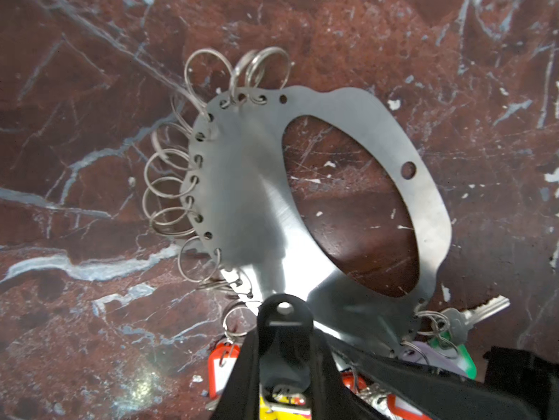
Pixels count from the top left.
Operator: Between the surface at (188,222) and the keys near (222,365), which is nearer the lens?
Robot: The surface at (188,222)
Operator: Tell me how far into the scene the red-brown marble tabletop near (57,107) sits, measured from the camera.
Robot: 11.3 cm
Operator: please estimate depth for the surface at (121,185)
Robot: 12.3 cm
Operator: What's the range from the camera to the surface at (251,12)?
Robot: 10.8 cm
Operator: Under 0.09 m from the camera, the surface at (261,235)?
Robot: No
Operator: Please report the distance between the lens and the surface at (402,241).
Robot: 13.9 cm
